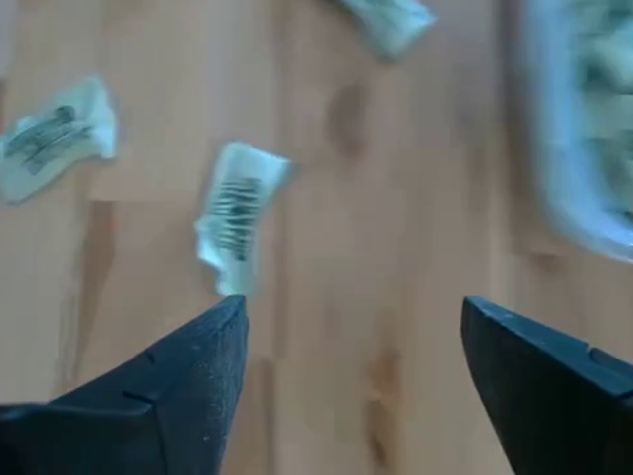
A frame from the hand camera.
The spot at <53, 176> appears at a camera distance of 18.9 cm.
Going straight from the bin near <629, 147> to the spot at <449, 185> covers 6.7 cm.
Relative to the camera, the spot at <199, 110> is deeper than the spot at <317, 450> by 2.6 cm.
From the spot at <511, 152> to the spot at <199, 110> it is 13.6 cm.
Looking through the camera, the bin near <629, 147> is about 15.9 cm away.
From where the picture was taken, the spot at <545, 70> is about 17.4 cm away.
